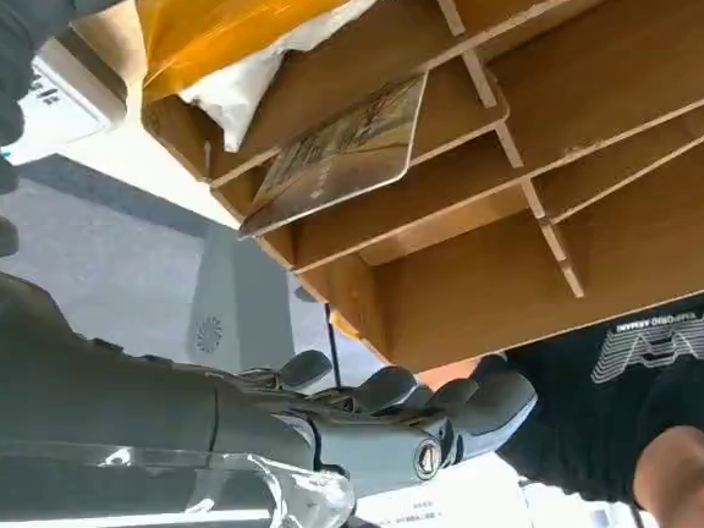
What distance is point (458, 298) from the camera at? about 256 mm
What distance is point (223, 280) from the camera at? about 1349 mm
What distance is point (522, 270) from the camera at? about 244 mm
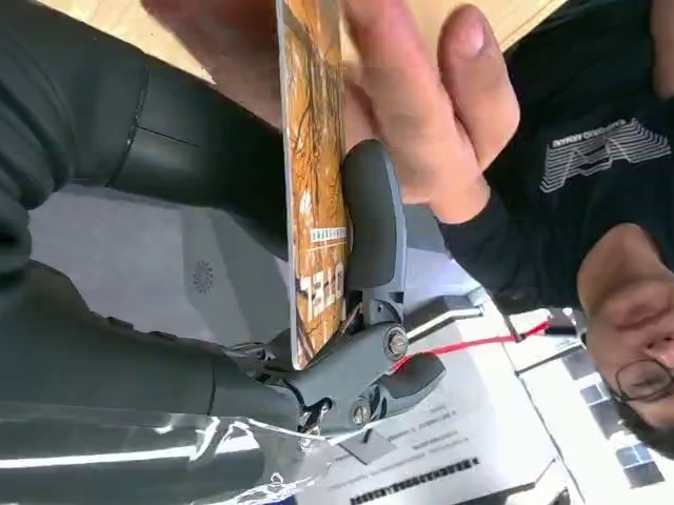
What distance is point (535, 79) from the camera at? about 753 mm
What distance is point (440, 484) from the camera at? about 4584 mm
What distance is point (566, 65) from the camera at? about 732 mm
